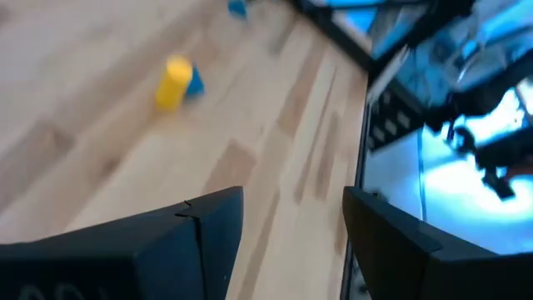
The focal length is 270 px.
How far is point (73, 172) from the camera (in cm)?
25.7
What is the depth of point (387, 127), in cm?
81.2
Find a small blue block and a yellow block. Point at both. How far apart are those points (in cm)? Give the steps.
Small blue block: pixel (195, 90), depth ≈ 36.1 cm
Yellow block: pixel (176, 79), depth ≈ 29.9 cm
Offset in the image plane ≈ 0.4 cm
Depth offset = 36.1 - 29.9 = 6.2 cm
Distance = √(offset in the image plane² + depth offset²) = √(0.4² + 6.2²) = 6.2 cm
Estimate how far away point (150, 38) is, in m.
0.374
